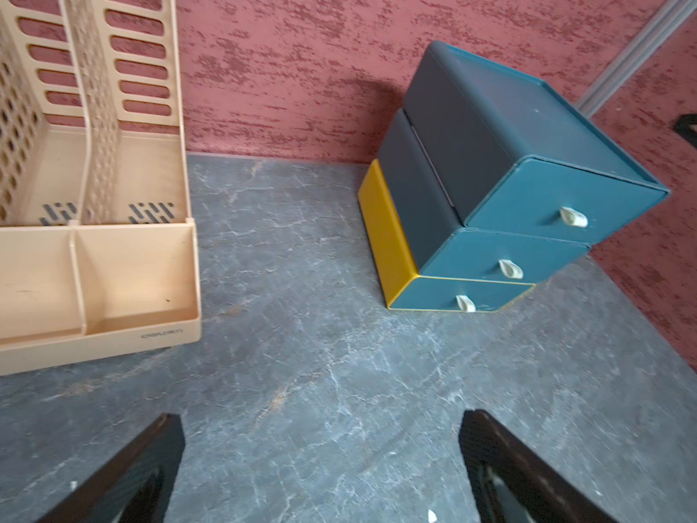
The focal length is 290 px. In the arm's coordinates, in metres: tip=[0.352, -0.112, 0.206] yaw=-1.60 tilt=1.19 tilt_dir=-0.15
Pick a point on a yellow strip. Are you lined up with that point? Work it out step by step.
Yellow strip: at (387, 240)
Spot straight below the gripper: (251, 485)
Offset right in the image ≈ 0.133 m
Offset up in the image ≈ 0.243 m
Image right, in the arm's axes = (cos(yaw), sin(yaw)) = (cos(-1.60), sin(-1.60)) = (-0.029, -1.000)
Image up, in the arm's axes = (-sin(yaw), cos(yaw)) = (1.000, -0.029)
Move = offset right * image right + offset up * image up = 0.133 * (-0.029, -1.000) + 0.243 * (1.000, -0.029) = (0.239, -0.140) m
New position = tip + move = (0.352, -0.112) + (0.239, -0.140) = (0.591, -0.252) m
Distance to move = sqrt(0.239^2 + (-0.140)^2) = 0.277 m
Lined up (within 0.02 m)? 0.277 >= 0.02, so no
